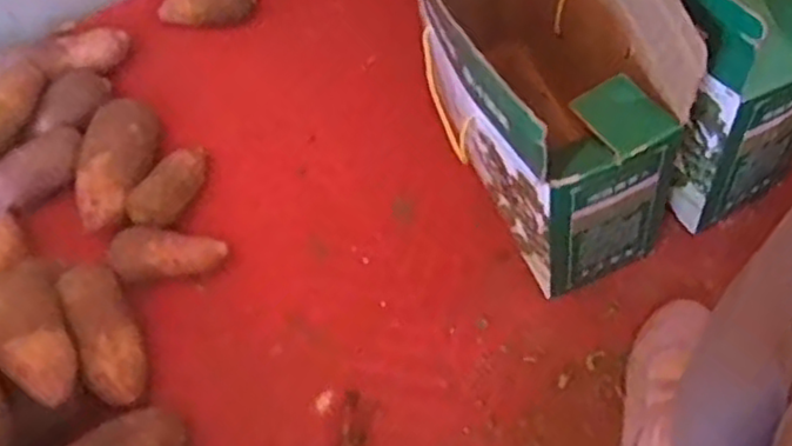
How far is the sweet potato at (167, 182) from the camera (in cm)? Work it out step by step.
Edge pixels: (204, 150), (133, 223)
True size ~ 12.3 cm
Size in the image = sqrt((204 - 133)**2 + (223 - 150)**2) = 102 px
Focal length ~ 790 px
Depth = focal length * true size / size in the image = 790 * 12.3 / 102 = 95.3 cm
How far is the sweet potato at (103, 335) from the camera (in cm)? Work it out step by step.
Edge pixels: (85, 264), (126, 407)
True size ~ 15.8 cm
Size in the image = sqrt((126 - 85)**2 + (407 - 264)**2) = 149 px
Depth = focal length * true size / size in the image = 790 * 15.8 / 149 = 83.8 cm
